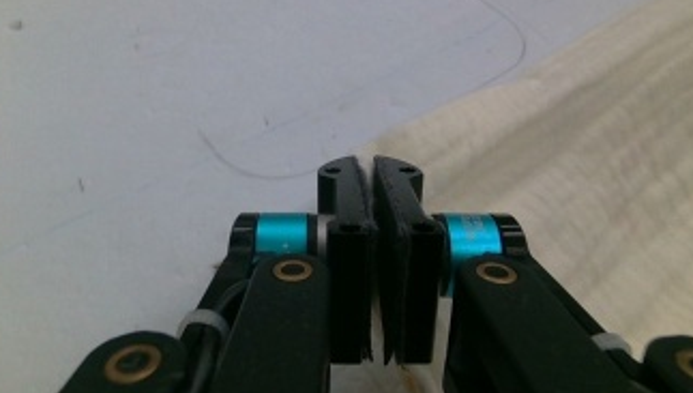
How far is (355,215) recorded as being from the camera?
0.271 feet

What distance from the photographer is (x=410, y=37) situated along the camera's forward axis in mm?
199

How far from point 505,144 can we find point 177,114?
0.375 ft

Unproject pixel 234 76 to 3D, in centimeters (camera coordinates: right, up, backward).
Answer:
(-4.4, 4.7, -17.9)

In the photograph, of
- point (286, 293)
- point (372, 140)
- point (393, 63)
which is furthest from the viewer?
point (393, 63)

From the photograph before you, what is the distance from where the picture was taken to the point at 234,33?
19.4 cm

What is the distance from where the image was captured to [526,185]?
151 mm

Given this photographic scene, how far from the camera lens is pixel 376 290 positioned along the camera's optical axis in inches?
3.66

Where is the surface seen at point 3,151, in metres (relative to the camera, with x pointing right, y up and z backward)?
(-0.118, 0.015, -0.152)

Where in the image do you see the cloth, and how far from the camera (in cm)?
(614, 166), 16.4 cm

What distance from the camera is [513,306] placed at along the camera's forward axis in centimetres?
6.6

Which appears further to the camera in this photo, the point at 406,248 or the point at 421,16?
the point at 421,16

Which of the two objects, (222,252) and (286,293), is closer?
(286,293)

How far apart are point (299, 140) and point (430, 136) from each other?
45mm

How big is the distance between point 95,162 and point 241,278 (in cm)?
10.5

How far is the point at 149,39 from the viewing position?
0.189m

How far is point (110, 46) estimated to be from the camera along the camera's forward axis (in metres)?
0.185

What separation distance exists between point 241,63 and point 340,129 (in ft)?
0.173
